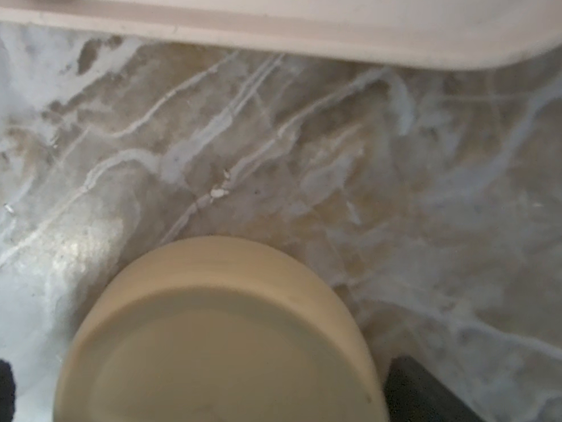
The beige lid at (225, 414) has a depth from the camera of 9.5 cm.
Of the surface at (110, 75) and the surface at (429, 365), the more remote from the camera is the surface at (429, 365).
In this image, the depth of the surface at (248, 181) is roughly 10.1 cm.
